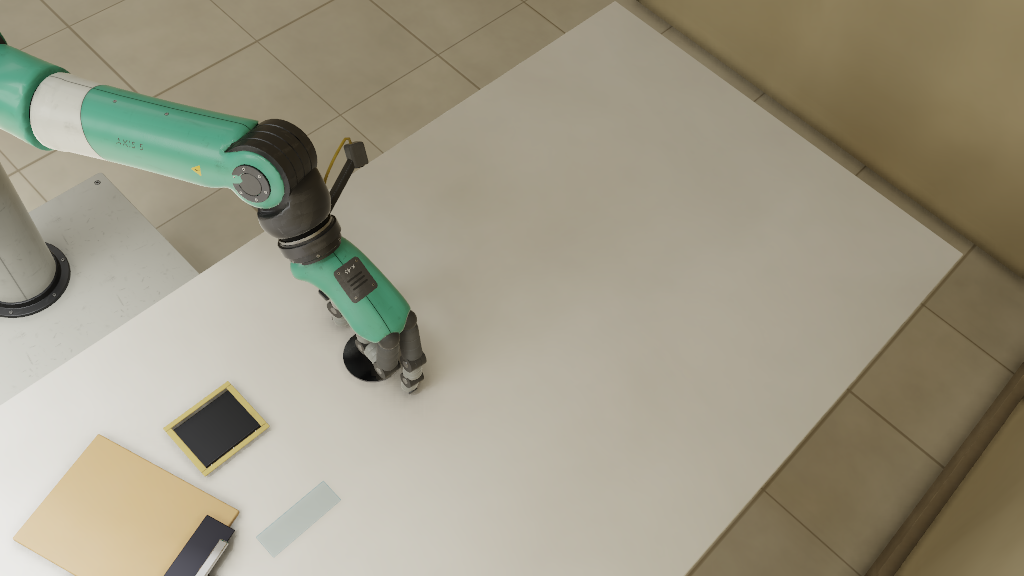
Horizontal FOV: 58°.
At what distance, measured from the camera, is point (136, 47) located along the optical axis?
2311 mm

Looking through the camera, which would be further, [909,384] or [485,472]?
[909,384]

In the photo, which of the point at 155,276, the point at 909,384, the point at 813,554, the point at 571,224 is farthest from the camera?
the point at 909,384

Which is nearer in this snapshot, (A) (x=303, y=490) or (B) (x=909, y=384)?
(A) (x=303, y=490)

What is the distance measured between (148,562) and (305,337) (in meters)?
0.298

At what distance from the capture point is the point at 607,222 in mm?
1229

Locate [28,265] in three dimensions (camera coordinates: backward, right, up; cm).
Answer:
(-150.3, -79.2, 3.7)

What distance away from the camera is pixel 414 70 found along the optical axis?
2.378 meters

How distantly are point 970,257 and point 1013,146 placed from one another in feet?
1.033

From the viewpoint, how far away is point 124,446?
993mm

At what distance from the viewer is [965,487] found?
69.53 inches

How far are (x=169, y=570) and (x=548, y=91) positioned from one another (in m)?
0.815

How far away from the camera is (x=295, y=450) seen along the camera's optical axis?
1013mm

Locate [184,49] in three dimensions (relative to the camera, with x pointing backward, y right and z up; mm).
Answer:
(-2326, -831, 605)

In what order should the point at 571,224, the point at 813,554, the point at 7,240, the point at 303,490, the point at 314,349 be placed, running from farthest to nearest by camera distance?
the point at 813,554 → the point at 7,240 → the point at 571,224 → the point at 314,349 → the point at 303,490

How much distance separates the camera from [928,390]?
6.699ft

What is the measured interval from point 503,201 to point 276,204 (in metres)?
0.405

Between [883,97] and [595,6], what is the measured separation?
0.828 m

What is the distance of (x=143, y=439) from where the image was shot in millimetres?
1000

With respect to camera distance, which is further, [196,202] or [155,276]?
[196,202]

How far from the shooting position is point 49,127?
915 mm

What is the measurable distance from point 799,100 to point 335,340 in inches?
68.04

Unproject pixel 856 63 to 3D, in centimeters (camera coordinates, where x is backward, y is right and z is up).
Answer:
(-222.3, 83.5, 54.4)
